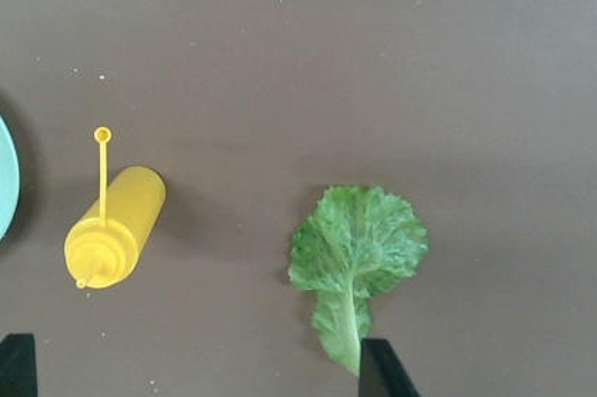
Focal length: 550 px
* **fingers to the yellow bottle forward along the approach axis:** 18 centimeters
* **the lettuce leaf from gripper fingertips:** 34 centimeters
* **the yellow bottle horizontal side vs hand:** left
